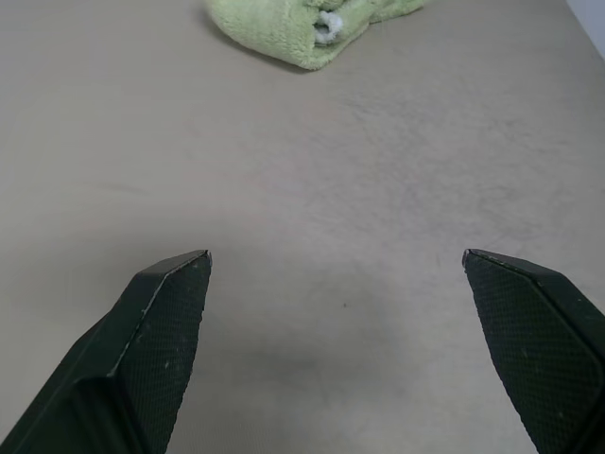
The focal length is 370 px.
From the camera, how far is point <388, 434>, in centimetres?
13.1 centimetres
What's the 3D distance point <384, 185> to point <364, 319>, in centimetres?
7.8 centimetres
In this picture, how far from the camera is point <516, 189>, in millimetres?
201 millimetres
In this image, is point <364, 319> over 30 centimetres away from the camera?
no
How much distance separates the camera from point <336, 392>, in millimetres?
139 millimetres
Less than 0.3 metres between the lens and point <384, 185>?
yes
